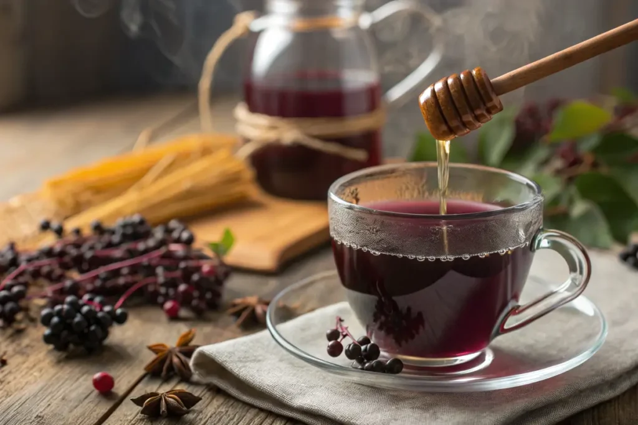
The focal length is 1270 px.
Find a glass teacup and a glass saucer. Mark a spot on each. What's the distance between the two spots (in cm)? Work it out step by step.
Glass teacup: at (443, 258), depth ≈ 51.7 cm
Glass saucer: at (465, 378), depth ≈ 51.5 cm
Offset in the image plane ≈ 4.9 cm
Depth offset = 51.7 - 51.5 = 0.2 cm
Straight-line distance = √(offset in the image plane² + depth offset²) = √(4.9² + 0.2²) = 4.9 cm
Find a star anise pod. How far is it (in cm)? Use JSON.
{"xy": [166, 402], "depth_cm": 51.1}
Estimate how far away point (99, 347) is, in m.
0.580
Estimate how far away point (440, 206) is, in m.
0.560
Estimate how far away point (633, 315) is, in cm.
59.0
